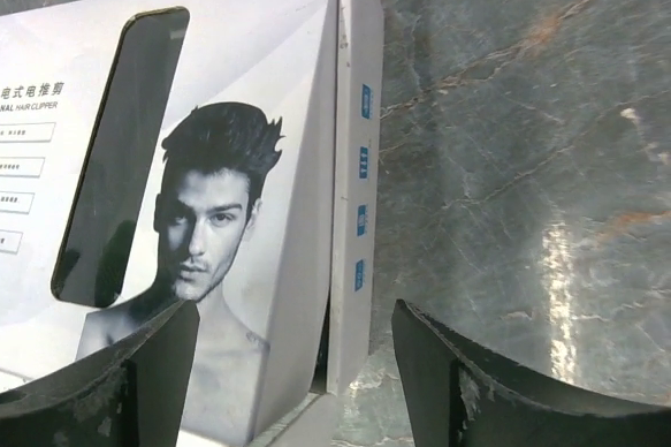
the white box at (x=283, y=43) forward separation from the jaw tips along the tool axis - 11 cm.
